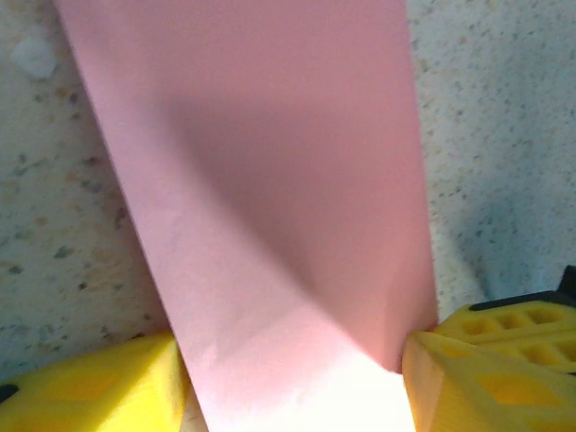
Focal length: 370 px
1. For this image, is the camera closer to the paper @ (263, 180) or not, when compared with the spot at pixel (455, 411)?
no
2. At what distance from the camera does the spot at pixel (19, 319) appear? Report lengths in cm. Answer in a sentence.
The range from the camera to the spot at pixel (19, 319) is 7.6 centimetres.
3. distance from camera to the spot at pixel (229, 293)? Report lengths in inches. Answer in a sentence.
In this image, the depth of the spot at pixel (229, 293) is roughly 3.8 inches.
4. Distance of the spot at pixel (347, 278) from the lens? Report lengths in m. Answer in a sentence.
From the lens, the spot at pixel (347, 278) is about 0.118 metres away.
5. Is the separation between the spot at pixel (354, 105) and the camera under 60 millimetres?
no
